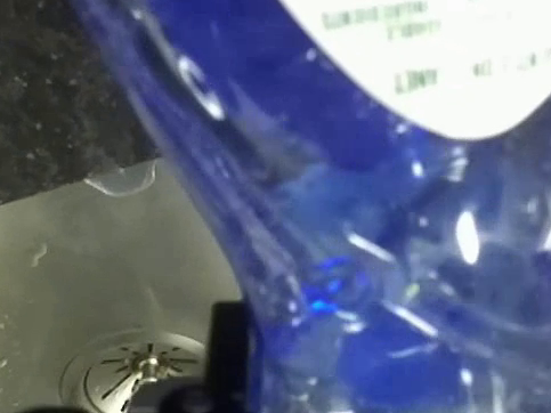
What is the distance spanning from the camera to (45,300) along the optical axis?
1.647 feet

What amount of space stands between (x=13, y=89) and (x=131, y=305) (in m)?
0.286

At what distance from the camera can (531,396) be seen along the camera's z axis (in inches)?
5.98

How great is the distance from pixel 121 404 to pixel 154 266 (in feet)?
0.401

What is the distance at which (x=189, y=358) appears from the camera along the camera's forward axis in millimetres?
551

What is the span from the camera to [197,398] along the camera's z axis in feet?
0.394

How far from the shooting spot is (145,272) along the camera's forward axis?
501mm

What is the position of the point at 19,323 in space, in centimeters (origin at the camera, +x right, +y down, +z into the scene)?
(-15.5, 7.1, 50.7)

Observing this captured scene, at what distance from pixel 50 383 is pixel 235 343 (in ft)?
1.417

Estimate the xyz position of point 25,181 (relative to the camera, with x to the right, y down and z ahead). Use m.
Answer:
(-0.079, -0.008, 0.265)

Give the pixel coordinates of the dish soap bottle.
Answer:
(396, 181)

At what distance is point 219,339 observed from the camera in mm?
142

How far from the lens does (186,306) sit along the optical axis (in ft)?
1.703

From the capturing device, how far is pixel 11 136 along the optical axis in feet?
0.833
